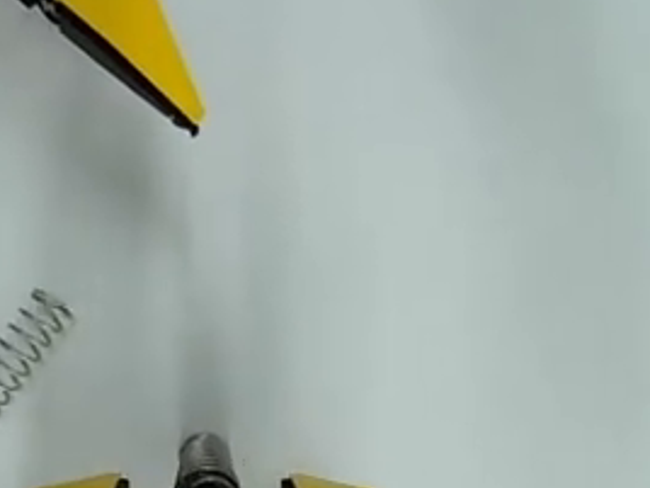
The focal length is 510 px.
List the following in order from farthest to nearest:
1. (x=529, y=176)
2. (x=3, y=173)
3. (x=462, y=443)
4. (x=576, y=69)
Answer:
1. (x=576, y=69)
2. (x=529, y=176)
3. (x=462, y=443)
4. (x=3, y=173)

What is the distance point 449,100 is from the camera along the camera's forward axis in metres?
0.215

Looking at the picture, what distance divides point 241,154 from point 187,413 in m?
0.093

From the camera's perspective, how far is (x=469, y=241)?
20.0 cm

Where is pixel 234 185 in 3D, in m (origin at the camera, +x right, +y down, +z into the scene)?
(-0.032, -0.021, 0.180)

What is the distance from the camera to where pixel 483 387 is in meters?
0.188

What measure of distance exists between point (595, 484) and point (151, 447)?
19.3 centimetres

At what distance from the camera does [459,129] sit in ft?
0.697

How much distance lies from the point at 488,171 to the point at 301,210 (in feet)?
0.281

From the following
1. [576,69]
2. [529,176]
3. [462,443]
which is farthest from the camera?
[576,69]

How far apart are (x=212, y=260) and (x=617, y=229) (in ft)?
0.640

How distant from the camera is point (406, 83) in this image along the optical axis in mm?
211

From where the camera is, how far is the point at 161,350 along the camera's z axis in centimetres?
16.0

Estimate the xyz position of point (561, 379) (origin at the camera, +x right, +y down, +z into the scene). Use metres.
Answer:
(0.104, 0.055, 0.199)

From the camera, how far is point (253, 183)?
7.16 inches

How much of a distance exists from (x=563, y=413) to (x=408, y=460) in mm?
77

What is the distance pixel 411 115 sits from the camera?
0.680ft

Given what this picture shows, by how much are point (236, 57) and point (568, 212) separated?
16.1 centimetres

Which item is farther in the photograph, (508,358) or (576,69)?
(576,69)

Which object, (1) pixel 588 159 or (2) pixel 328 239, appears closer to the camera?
(2) pixel 328 239

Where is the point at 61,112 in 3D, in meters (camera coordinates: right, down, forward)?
(-0.096, -0.051, 0.169)

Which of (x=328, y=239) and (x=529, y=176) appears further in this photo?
(x=529, y=176)

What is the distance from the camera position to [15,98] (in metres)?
0.166
